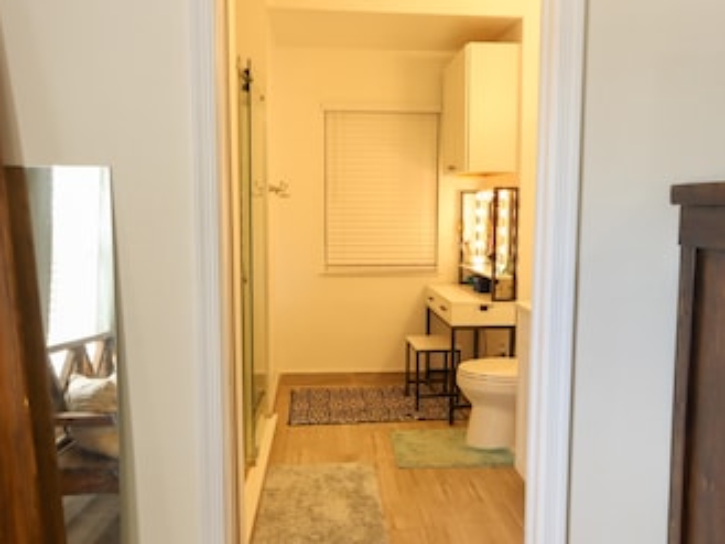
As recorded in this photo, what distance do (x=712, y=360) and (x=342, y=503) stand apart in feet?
6.13

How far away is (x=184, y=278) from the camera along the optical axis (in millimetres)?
1407

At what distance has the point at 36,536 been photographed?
4.35 feet

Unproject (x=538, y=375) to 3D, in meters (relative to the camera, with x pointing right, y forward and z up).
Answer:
(0.45, 1.52, -0.26)

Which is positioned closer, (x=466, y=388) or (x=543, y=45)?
(x=543, y=45)

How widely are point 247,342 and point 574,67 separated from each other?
185 cm

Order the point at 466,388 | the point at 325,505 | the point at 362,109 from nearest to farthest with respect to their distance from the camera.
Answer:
1. the point at 325,505
2. the point at 466,388
3. the point at 362,109

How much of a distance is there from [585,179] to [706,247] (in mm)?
309

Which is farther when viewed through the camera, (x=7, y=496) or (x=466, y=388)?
(x=466, y=388)

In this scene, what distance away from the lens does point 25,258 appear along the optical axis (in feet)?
4.43

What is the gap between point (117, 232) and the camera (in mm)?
1388

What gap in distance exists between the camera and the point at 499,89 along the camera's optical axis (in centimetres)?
366

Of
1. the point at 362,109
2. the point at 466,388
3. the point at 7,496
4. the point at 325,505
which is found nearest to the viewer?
the point at 7,496

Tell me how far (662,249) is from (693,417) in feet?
1.33

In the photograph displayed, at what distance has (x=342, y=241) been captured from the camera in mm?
4606

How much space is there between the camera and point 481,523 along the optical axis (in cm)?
256

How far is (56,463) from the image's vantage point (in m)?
1.39

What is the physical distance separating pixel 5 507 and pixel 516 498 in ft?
7.00

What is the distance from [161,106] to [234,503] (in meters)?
0.99

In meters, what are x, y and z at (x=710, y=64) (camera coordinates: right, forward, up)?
(0.84, 1.43, 0.50)

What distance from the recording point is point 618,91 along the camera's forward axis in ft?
4.69

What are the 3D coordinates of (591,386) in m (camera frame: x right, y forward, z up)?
(0.58, 1.50, -0.29)

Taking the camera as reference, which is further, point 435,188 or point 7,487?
point 435,188
